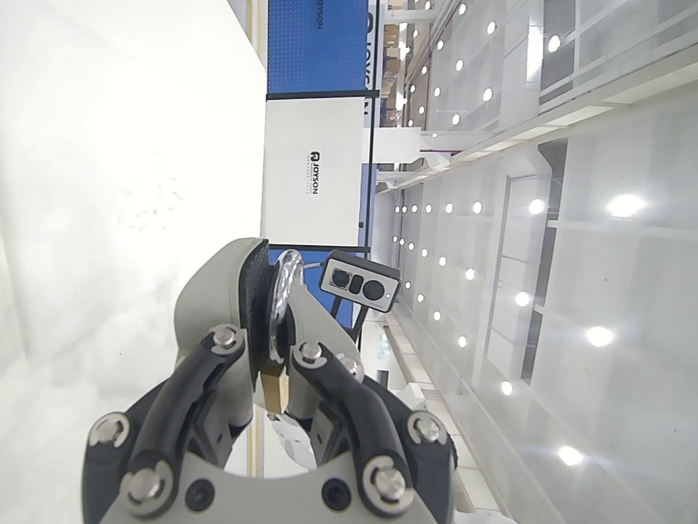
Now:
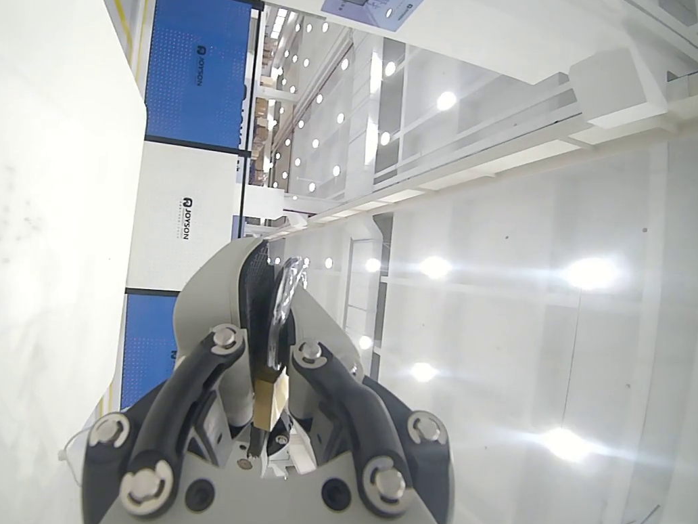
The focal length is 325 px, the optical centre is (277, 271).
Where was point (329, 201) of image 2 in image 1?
[479, 133]
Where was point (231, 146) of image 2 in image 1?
[357, 88]
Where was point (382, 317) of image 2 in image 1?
[548, 269]
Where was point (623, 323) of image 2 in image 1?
out of view
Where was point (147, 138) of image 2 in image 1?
[269, 97]
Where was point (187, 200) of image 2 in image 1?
[314, 154]
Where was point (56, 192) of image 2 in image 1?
[193, 166]
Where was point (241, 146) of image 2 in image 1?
[368, 86]
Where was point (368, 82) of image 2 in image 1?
out of view
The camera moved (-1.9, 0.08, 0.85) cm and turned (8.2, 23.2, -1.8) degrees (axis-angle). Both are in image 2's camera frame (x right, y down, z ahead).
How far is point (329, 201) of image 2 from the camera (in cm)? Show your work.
Same point in image 1: (479, 133)
Lens distortion: small
With the camera's turn undone = (479, 133) rotated by (-8.2, -23.2, 1.8) degrees = (324, 204)
Disparity in x = 324 - 329 = -5 px, too small to triangulate
Estimated depth: about 663.3 cm
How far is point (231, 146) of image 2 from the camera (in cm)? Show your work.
Same point in image 1: (357, 88)
Lens distortion: small
With the camera's turn undone = (357, 88) rotated by (-8.2, -23.2, 1.8) degrees = (227, 148)
Disparity in x = 227 - 231 = -4 px, too small to triangulate
Estimated depth: about 286.8 cm
